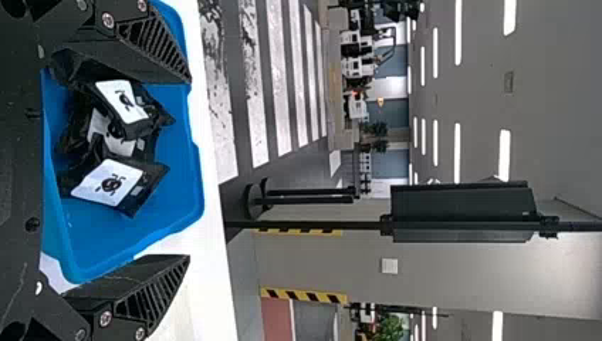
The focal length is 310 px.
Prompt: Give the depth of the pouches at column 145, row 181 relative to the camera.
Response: It's about 0.41 metres away.

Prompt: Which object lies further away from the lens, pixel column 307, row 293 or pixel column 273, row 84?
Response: That's pixel column 273, row 84.

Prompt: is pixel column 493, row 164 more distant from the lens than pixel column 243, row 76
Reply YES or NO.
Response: YES

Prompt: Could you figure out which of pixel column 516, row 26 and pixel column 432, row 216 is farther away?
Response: The farther one is pixel column 516, row 26.

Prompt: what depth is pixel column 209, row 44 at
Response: 2.10 metres.

